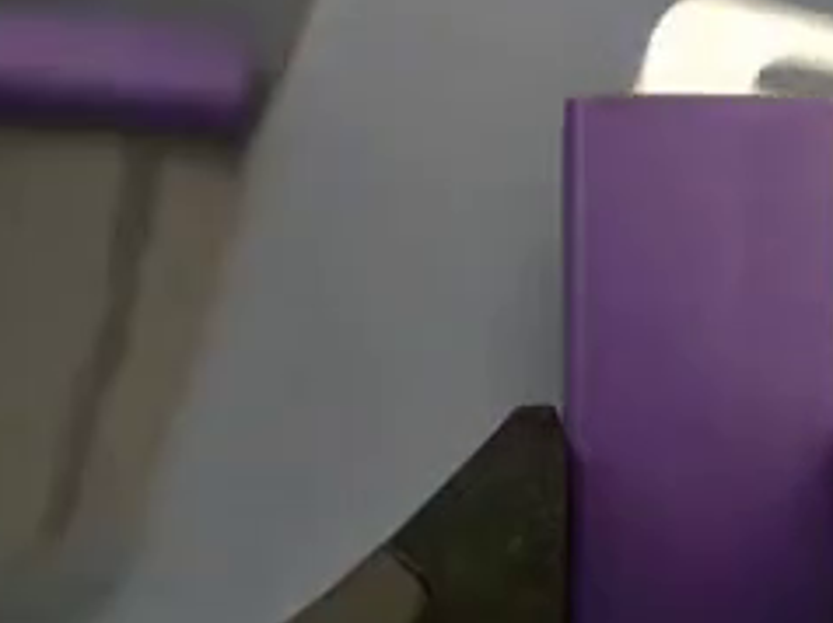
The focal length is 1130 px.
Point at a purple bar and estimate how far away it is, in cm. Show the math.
Position in the image: (78, 64)
Opposite edges: (97, 120), (108, 16)
Apparent size = sqrt((108 - 97)**2 + (120 - 16)**2) = 105 px
Physical size ~ 2.9 cm
Distance = focal length * physical size / apparent size = 1130 * 2.9 / 105 = 31.2 cm
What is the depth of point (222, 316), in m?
0.29
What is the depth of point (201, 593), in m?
0.25
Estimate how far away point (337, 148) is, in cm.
32.9
